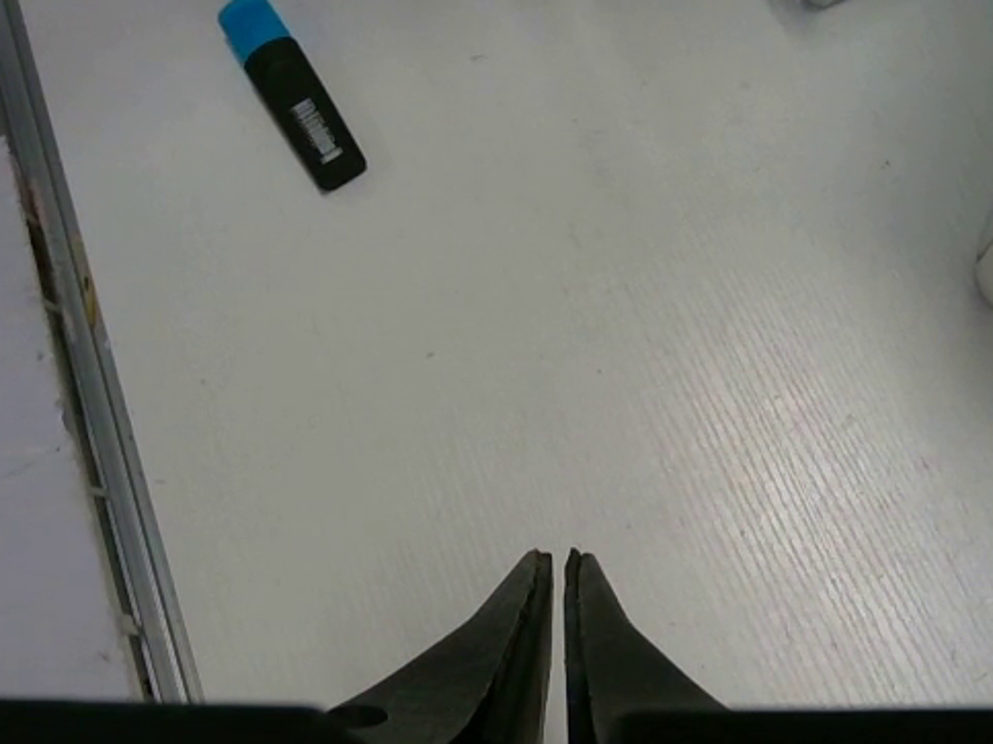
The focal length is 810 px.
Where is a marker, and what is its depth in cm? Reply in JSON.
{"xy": [275, 62], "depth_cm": 36.0}
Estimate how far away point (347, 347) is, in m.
0.345
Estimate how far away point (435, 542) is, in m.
0.323
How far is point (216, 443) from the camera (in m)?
0.343
